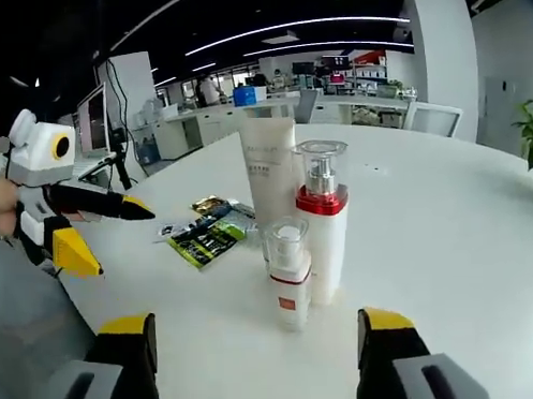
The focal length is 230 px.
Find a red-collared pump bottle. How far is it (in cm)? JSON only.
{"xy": [321, 181], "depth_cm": 16.1}
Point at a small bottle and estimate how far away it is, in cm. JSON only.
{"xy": [287, 254], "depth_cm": 15.2}
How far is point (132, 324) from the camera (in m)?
0.09
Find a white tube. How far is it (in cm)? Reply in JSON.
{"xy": [266, 138], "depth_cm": 18.1}
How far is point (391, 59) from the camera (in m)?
3.83
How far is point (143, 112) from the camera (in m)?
3.53
